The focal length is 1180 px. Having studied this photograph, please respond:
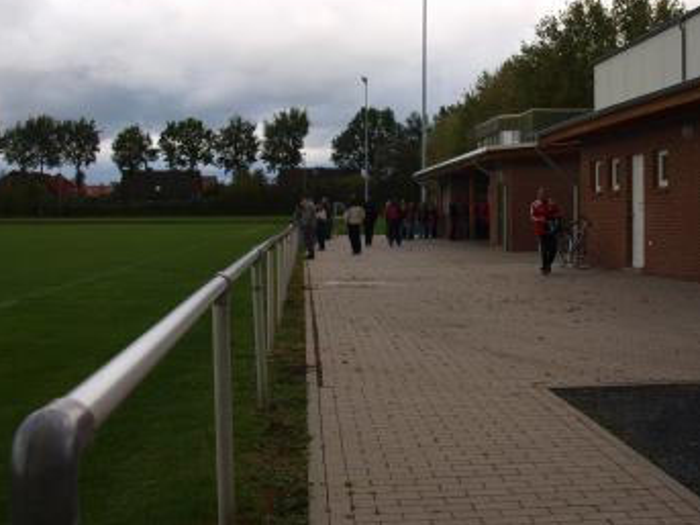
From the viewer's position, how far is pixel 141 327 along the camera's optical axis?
14127 mm

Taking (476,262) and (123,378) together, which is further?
(476,262)

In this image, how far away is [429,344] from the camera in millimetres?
11736

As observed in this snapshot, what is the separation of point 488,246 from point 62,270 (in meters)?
15.4

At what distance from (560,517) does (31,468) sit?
12.8 ft

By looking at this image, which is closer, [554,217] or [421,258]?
[554,217]

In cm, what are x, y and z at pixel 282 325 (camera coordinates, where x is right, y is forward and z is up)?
(-80, 1432, -76)

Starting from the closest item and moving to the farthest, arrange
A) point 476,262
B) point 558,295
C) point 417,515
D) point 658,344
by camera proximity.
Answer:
point 417,515, point 658,344, point 558,295, point 476,262

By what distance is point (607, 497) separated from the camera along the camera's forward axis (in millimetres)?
5647

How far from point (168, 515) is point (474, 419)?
2748 mm

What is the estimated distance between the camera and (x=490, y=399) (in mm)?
8412

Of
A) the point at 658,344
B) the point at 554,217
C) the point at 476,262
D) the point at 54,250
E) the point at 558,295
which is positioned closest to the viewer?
the point at 658,344

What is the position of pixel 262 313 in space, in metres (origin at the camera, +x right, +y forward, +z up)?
(-0.65, 8.85, -0.38)

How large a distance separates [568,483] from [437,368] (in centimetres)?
407

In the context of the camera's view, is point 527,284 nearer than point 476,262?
Yes

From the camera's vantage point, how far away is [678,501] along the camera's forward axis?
552cm

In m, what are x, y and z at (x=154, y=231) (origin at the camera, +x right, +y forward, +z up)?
(-9.46, 58.08, 1.49)

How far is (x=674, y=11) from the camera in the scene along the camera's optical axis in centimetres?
7151

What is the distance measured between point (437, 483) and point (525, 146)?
82.7 feet

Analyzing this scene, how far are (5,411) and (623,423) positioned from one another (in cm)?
432

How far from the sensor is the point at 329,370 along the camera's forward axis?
10008mm

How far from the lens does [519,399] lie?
8383 millimetres

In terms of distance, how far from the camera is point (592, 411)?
7.88 metres
